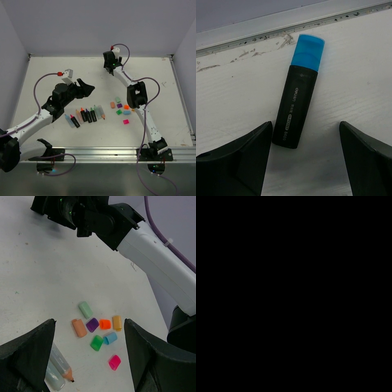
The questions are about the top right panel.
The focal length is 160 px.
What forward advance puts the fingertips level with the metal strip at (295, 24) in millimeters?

94 millimeters

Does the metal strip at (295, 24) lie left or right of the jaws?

left

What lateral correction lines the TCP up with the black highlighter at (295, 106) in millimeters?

left: 8 millimeters

